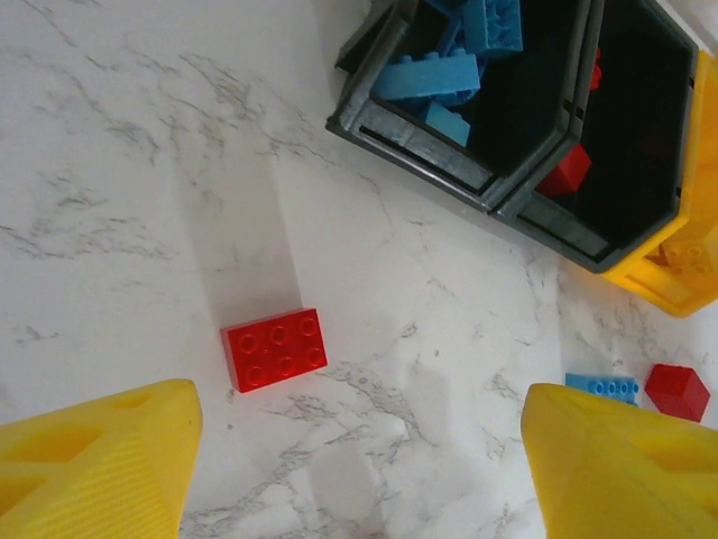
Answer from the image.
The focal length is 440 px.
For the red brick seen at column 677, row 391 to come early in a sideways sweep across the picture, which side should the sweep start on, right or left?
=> right
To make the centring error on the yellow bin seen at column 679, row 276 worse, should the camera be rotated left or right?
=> left
